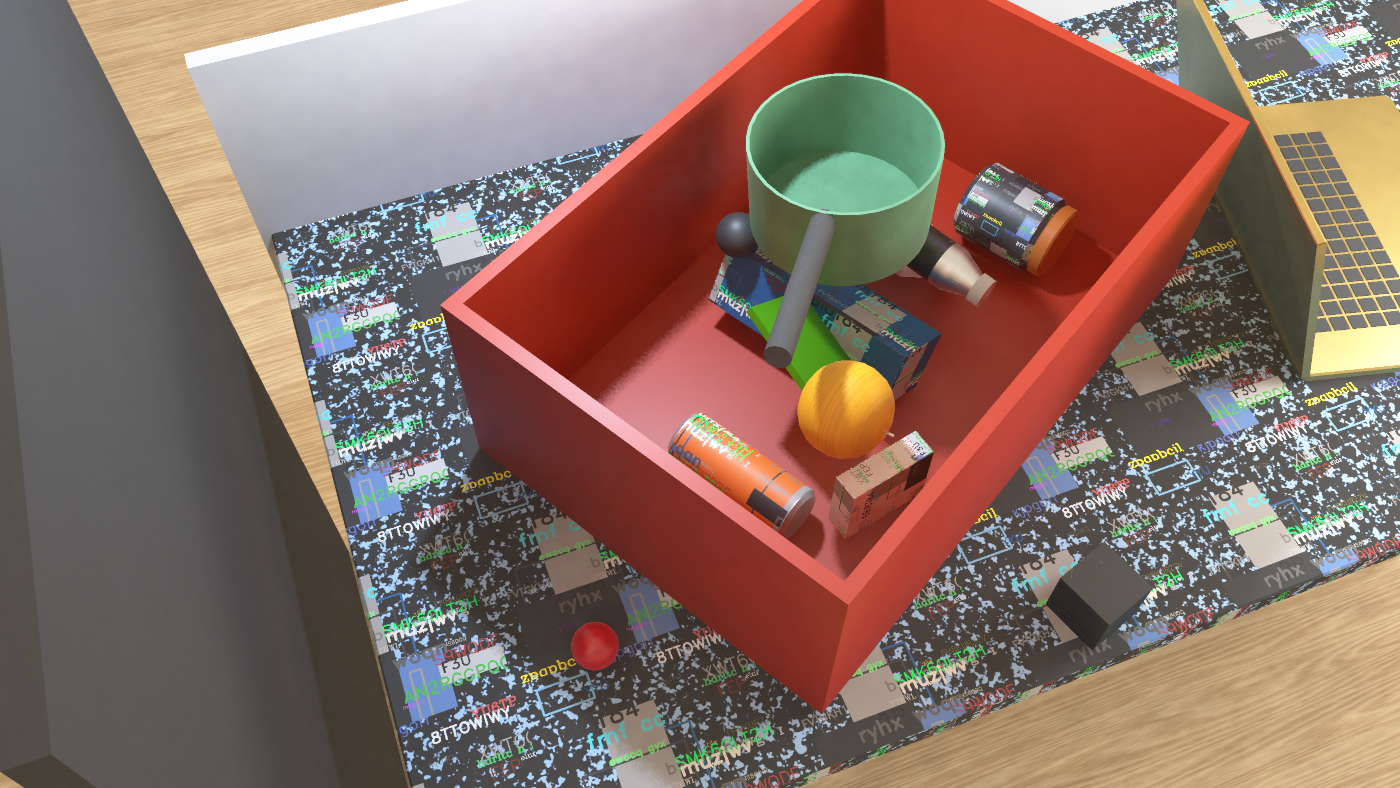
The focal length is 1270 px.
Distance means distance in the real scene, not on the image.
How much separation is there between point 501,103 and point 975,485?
631mm

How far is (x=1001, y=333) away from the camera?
1.261 metres

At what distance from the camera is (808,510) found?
1127 mm

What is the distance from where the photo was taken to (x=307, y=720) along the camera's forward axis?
44.24 inches

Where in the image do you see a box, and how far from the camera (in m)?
[880, 484], 1.083 m

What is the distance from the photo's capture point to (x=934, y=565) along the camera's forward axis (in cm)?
109.2

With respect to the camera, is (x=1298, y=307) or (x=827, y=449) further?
(x=1298, y=307)

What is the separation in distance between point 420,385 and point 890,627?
0.501 m

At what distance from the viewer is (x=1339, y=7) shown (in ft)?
5.033

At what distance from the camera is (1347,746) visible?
176.3 cm

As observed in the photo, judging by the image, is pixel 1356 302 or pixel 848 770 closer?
pixel 1356 302

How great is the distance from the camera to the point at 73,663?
57.6cm

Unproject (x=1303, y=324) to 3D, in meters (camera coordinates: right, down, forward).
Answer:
(0.552, -0.064, 1.161)

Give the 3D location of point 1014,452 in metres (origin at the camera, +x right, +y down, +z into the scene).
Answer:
(0.272, 0.051, 1.097)

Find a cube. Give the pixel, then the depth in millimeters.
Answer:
[1098,595], 1051 millimeters

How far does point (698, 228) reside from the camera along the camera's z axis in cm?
127.3

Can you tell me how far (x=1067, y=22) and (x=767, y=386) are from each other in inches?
25.41

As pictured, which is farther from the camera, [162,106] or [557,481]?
[162,106]

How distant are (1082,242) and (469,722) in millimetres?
781
